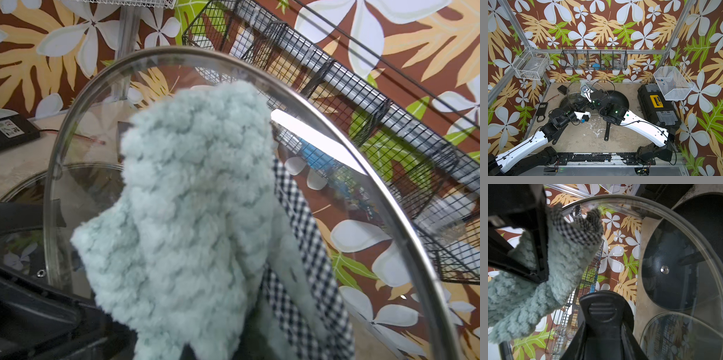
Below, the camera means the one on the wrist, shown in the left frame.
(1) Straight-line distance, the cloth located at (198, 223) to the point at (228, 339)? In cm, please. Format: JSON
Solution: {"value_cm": 3.0}
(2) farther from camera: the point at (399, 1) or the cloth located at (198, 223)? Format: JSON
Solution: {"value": "point at (399, 1)"}
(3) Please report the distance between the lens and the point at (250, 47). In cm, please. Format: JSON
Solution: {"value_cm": 51.3}
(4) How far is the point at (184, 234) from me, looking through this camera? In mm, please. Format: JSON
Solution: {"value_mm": 63}
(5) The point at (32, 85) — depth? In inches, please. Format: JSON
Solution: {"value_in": 20.4}
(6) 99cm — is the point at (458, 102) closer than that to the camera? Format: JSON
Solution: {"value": true}
